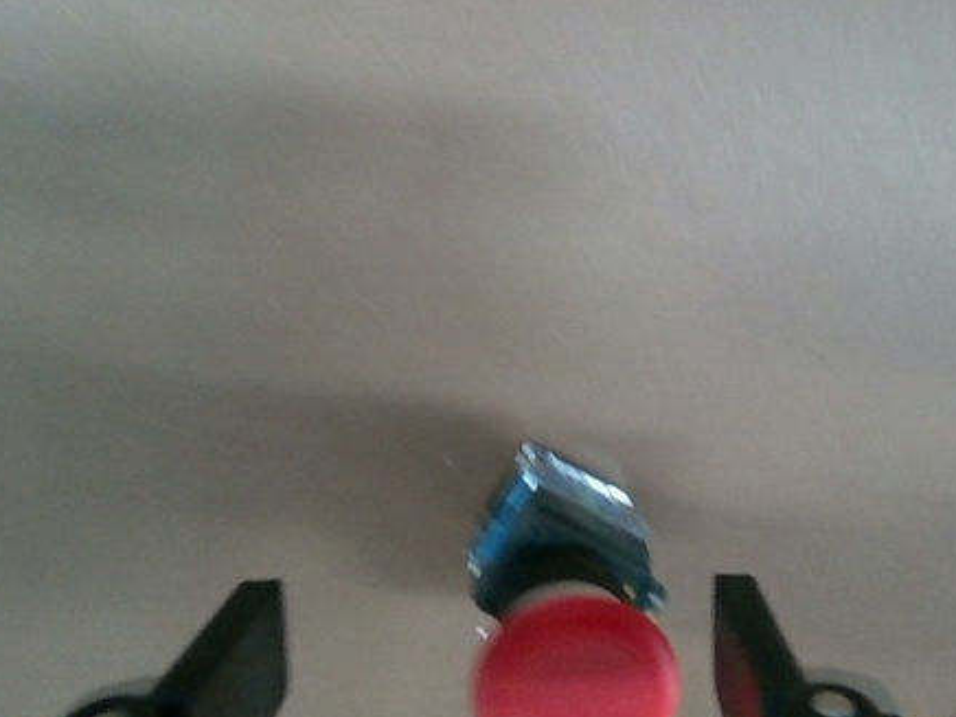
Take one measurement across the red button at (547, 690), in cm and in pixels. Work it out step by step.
Physical size ≈ 3.7 cm
Edges: (474, 690), (678, 690)
Apparent size = 678 - 474 = 204 px
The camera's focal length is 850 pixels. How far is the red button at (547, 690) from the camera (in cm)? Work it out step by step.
Depth = focal length · physical size / apparent size = 850 · 3.7 / 204 = 15.4 cm
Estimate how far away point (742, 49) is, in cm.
20.2
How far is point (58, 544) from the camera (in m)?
0.217
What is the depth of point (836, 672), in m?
0.238
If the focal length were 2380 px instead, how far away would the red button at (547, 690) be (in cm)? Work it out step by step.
Depth = focal length · physical size / apparent size = 2380 · 3.7 / 204 = 43.2 cm
